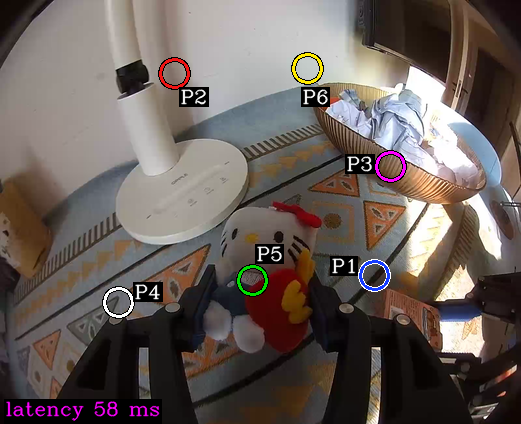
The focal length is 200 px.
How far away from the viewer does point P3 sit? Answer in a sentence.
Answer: It's roughly 13.8 centimetres from the lens.
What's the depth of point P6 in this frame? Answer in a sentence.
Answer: Its depth is about 30.3 centimetres.
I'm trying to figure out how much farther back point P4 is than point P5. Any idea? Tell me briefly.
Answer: Estimated 4.5 centimetres.
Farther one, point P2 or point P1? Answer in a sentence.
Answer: Point P2 is farther.
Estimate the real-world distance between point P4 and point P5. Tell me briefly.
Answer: Looks like 13.6 centimetres.
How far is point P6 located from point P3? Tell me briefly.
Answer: Just about 29.9 centimetres.
